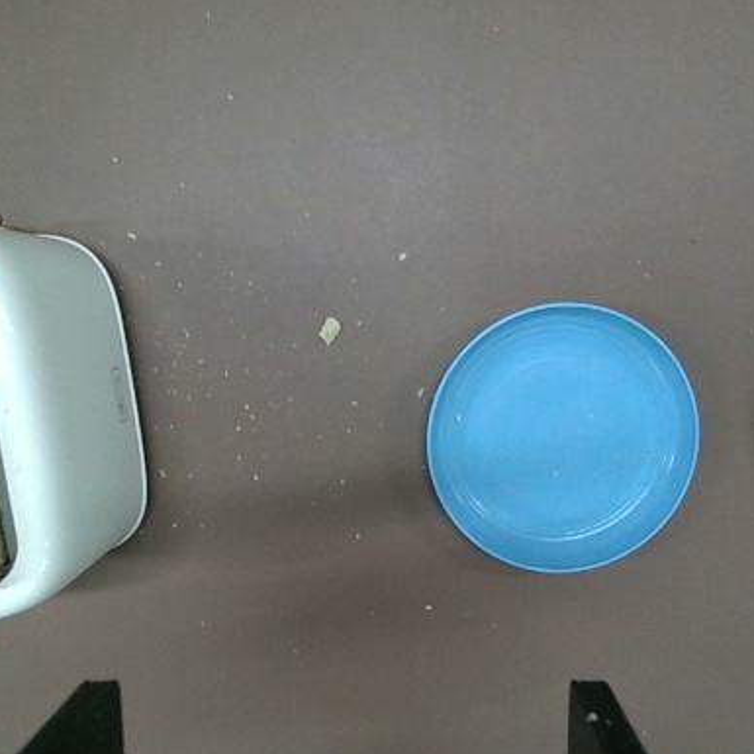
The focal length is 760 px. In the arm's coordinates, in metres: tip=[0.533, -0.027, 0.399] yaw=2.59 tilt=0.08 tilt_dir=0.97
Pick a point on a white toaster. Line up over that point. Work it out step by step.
White toaster: at (55, 402)
Spot straight below the gripper: (384, 404)
Offset right in the image ≈ -0.184 m
Offset up in the image ≈ 0.026 m
Image right, in the arm's axes = (cos(yaw), sin(yaw)) = (cos(2.59), sin(2.59)) = (-0.852, 0.524)
Image up, in the arm's axes = (-sin(yaw), cos(yaw)) = (-0.524, -0.852)
Move = offset right · image right + offset up · image up = -0.184 · (-0.852, 0.524) + 0.026 · (-0.524, -0.852) = (0.143, -0.119) m
New position = tip + move = (0.533, -0.027) + (0.143, -0.119) = (0.676, -0.146) m
Length of the move = √(0.143² + (-0.119)²) = 0.186 m
Lined up to begin with (within 0.02 m)? 0.186 ≥ 0.02, so no
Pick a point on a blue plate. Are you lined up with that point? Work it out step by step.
Blue plate: at (561, 437)
Spot straight below the gripper: (384, 404)
Offset right in the image ≈ 0.131 m
Offset up in the image ≈ -0.028 m
Image right, in the arm's axes = (cos(yaw), sin(yaw)) = (cos(2.59), sin(2.59)) = (-0.852, 0.524)
Image up, in the arm's axes = (-sin(yaw), cos(yaw)) = (-0.524, -0.852)
Move = offset right · image right + offset up · image up = 0.131 · (-0.852, 0.524) + (-0.028) · (-0.524, -0.852) = (-0.097, 0.093) m
New position = tip + move = (0.533, -0.027) + (-0.097, 0.093) = (0.436, 0.066) m
Length of the move = √((-0.097)² + 0.093²) = 0.134 m
Lined up (within 0.02 m)? 0.134 ≥ 0.02, so no
